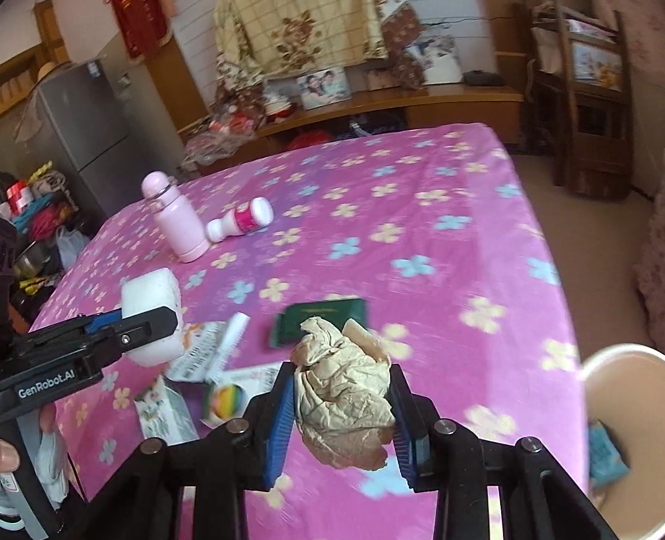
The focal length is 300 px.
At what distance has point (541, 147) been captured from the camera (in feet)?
3.98

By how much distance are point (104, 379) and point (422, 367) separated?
1.465ft

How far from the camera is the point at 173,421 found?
207 mm

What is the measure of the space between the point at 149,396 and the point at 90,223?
5.739 feet

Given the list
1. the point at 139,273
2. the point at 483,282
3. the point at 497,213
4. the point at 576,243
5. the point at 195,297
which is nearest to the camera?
the point at 483,282

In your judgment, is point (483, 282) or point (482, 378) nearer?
point (482, 378)

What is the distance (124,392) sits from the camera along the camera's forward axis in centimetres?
29.8

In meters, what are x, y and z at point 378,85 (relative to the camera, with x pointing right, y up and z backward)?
(0.240, 1.005, -1.358)

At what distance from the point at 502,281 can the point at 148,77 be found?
2373 mm

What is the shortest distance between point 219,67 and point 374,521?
1800 mm

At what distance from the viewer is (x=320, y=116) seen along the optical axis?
129.9 centimetres

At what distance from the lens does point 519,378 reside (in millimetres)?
188

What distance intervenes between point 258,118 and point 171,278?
1.48m

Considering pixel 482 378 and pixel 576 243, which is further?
pixel 576 243

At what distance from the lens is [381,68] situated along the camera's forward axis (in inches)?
50.57

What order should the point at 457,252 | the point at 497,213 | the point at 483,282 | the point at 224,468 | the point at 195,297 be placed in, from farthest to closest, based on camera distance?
the point at 195,297, the point at 497,213, the point at 457,252, the point at 483,282, the point at 224,468

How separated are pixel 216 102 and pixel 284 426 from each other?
5.844 feet

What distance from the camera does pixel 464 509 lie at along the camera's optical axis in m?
0.04

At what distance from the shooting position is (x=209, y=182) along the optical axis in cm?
81.8

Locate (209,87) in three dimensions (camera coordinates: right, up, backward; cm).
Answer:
(-78.4, 118.7, -151.6)

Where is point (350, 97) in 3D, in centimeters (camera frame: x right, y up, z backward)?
(8.9, 90.4, -135.3)

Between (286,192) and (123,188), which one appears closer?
(286,192)

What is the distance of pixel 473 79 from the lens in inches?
44.34
